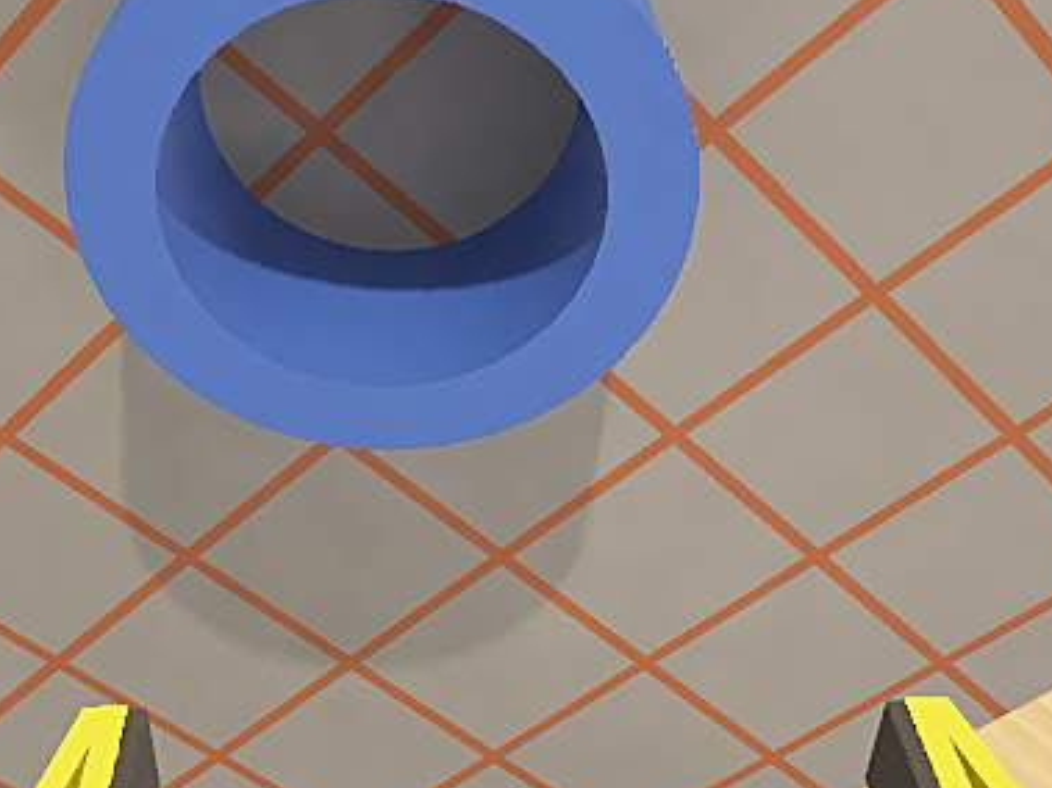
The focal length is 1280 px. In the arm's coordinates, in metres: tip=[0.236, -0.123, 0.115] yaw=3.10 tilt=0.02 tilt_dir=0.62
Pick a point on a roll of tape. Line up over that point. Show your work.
Roll of tape: pixel (356, 309)
Going straight down, the gripper lands at: (470, 61)
Gap right in the picture: about -0.023 m
Gap up in the picture: about -0.043 m
Picture right, in the arm's axes = (cos(yaw), sin(yaw)) = (cos(3.10), sin(3.10)) = (-0.999, 0.042)
Picture up, in the arm's axes = (-sin(yaw), cos(yaw)) = (-0.042, -0.999)
Move = gap right * picture right + gap up * picture up = -0.023 * (-0.999, 0.042) + (-0.043) * (-0.042, -0.999) = (0.025, 0.042) m
Target = tip + move = (0.236, -0.123) + (0.025, 0.042) = (0.261, -0.081) m
Length of the move = sqrt(0.025^2 + 0.042^2) = 0.049 m
Lined up before the move (within 0.02 m)? 0.049 >= 0.02, so no
